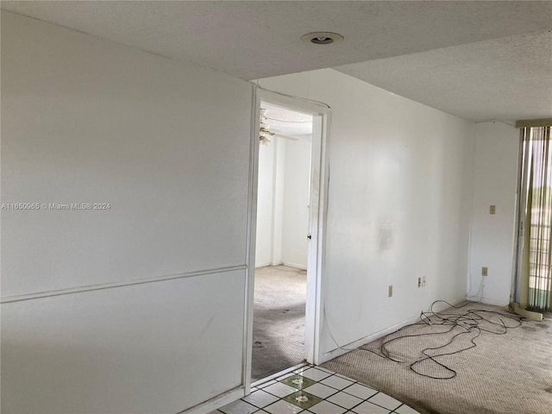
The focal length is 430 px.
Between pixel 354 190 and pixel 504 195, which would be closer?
pixel 354 190

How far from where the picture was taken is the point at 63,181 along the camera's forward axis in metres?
1.92

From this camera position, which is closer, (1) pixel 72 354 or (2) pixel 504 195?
(1) pixel 72 354

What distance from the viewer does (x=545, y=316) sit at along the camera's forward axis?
16.6 ft

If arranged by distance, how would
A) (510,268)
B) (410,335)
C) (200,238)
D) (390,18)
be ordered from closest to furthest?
(390,18)
(200,238)
(410,335)
(510,268)

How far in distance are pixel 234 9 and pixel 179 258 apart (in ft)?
4.47

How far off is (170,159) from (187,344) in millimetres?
1064

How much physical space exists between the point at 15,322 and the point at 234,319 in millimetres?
1286

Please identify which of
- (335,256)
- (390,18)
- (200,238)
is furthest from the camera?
(335,256)

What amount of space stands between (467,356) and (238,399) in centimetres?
207

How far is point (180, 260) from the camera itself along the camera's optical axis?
2428 mm

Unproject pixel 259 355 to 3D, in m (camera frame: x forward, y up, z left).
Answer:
(3.55, -1.22, 0.14)

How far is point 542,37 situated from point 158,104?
228cm

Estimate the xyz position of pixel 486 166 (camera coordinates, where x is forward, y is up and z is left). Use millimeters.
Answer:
(5590, 530, -2716)

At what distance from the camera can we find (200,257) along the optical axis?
2533mm

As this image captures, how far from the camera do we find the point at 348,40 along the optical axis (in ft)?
6.21

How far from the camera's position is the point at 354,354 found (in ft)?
12.0

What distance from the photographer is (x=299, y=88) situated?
318 centimetres

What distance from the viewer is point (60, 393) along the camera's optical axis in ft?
6.43

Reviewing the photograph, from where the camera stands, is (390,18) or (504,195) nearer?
(390,18)

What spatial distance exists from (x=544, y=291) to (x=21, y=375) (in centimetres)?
539

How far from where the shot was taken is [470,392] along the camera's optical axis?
3.01 meters

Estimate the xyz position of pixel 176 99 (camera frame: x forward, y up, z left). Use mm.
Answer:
(2334, 580, 538)
